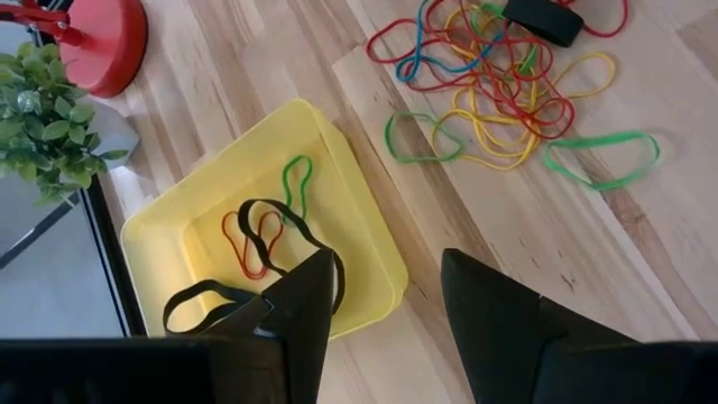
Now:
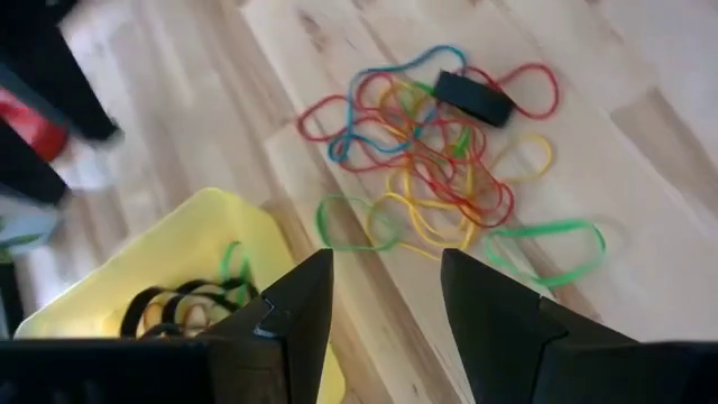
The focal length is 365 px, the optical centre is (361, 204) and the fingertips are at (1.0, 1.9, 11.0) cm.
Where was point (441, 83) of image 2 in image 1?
[510, 4]
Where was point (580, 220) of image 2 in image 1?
[636, 132]
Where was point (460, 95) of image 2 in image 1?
[529, 16]
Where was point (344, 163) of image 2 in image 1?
[411, 83]
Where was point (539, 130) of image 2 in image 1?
[605, 48]
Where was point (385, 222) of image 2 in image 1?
[449, 136]
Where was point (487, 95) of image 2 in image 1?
[556, 15]
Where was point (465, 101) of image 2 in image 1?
[533, 21]
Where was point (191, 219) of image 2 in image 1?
[272, 131]
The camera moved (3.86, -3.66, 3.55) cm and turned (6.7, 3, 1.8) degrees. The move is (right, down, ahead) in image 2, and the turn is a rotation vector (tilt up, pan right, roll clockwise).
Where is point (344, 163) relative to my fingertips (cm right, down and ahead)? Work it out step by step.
In image 1: (411, 83)
Lens distortion: small
Corrected for the turn = (411, 83) rotated by (-6.7, -3, -1.8) degrees = (387, 128)
Disparity in x = 387 - 344 = 43 px
Pixels from centre = 387 - 361 = 26 px
Depth = (focal length * move right - pixels from centre * move ahead) / disparity = (365 * 3.86 - 26 * 3.55) / 43 = (1408.9 - 92.3) / 43 = 1316.6 / 43 = 30.6 cm
Right of the camera = (x - centre x) * depth / focal length = (344 - 361) * 30.6 / 365 = -1.4 cm
Down from the camera = (y - centre y) * depth / focal length = (163 - 204) * 30.6 / 365 = -3.4 cm
From the fingertips = (right, down, depth) - fingertips = (-1.4, -3.4, 30.6) - (1.0, 1.9, 11.0) = (-2.4, -5.3, 19.6) cm
If I closed now, would that point be between the fingertips? no
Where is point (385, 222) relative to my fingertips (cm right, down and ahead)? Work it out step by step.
In image 1: (449, 136)
Lens distortion: small
Corrected for the turn = (449, 136) rotated by (-6.7, -3, -1.8) degrees = (426, 178)
Disparity in y = 178 - 222 = -44 px
Pixels from centre = 178 - 204 = -26 px
Depth = (focal length * move down - pixels from centre * move ahead) / disparity = (365 * (-3.66) - (-26) * 3.55) / (-44) = (-1335.9 - (-92.3)) / (-44) = -1243.6 / (-44) = 28.3 cm
Right of the camera = (x - centre x) * depth / focal length = (385 - 361) * 28.3 / 365 = 1.9 cm
Down from the camera = (y - centre y) * depth / focal length = (222 - 204) * 28.3 / 365 = 1.4 cm
From the fingertips = (right, down, depth) - fingertips = (1.9, 1.4, 28.3) - (1.0, 1.9, 11.0) = (0.9, -0.5, 17.3) cm
If I closed now, would that point be between the fingertips? no
